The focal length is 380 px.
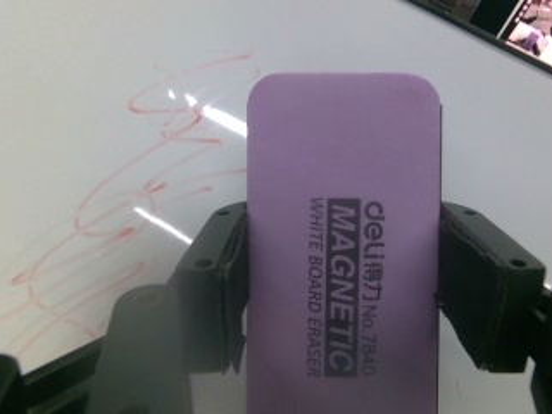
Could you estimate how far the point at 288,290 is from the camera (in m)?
0.086

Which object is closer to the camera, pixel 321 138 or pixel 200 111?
pixel 321 138

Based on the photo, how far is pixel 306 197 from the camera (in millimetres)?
86

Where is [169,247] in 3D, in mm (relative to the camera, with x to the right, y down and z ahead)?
(-39, 15, 144)

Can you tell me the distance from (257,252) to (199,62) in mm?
102

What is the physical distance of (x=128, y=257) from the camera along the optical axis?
14.5cm

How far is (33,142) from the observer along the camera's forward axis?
0.524ft

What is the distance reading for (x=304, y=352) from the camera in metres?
0.084

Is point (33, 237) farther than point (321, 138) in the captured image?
Yes

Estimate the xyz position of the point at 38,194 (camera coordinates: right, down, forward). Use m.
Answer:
(-0.093, -0.005, 0.155)

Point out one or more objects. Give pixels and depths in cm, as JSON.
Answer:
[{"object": "red scribble", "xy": [116, 225], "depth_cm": 14.8}, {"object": "eraser", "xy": [344, 233], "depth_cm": 8.5}]

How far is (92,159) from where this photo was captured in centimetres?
15.5

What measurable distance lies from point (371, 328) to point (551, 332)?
0.035 metres

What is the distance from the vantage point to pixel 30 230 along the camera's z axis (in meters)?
0.153

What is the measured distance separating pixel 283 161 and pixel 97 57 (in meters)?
0.120

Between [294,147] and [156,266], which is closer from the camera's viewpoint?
[294,147]

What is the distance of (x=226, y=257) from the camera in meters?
0.075
